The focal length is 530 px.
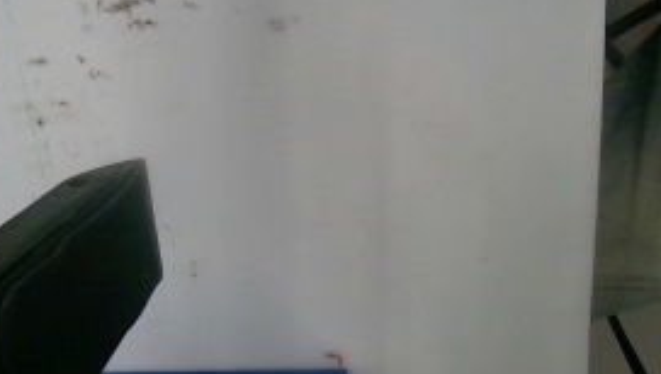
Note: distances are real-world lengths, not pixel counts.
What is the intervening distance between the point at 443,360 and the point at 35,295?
27.4cm

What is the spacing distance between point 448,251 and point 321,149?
0.289 feet

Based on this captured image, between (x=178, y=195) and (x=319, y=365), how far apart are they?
126mm

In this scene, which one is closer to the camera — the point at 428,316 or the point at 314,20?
the point at 314,20

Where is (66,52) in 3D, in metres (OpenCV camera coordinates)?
(-0.134, -0.069, 0.274)

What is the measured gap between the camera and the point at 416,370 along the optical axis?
1.008 feet

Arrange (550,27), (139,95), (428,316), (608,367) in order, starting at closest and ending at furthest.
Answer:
(550,27) < (139,95) < (428,316) < (608,367)

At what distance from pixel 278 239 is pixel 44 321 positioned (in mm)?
227

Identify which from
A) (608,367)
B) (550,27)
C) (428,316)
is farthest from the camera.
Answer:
(608,367)

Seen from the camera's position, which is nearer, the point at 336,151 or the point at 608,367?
the point at 336,151

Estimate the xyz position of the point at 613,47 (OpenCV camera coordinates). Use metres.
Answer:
(0.445, -0.219, 0.791)

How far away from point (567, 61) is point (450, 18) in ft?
0.205

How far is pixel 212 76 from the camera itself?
271 mm

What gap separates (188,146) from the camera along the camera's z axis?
282 mm

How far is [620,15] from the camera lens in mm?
794

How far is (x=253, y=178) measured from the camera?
0.284m

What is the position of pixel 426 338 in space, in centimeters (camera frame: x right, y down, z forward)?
(5.5, 8.6, 30.1)

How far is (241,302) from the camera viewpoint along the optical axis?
0.304 m

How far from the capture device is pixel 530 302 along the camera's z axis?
290 mm

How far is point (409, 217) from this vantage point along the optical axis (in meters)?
0.282

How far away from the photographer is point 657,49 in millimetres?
417

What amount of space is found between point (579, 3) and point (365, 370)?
0.229 meters

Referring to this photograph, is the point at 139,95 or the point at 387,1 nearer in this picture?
the point at 387,1
